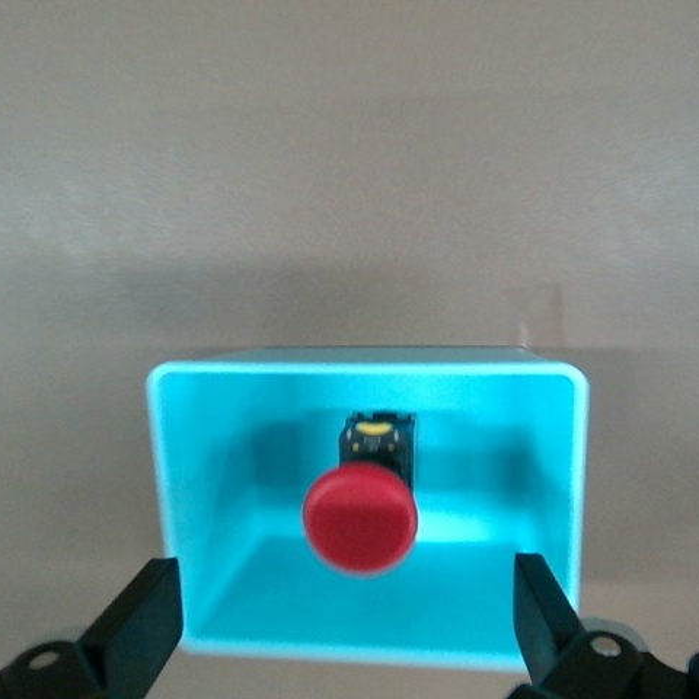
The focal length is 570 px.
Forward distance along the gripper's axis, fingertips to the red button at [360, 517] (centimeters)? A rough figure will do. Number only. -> 2
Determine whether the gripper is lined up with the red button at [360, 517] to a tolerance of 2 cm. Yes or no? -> Yes
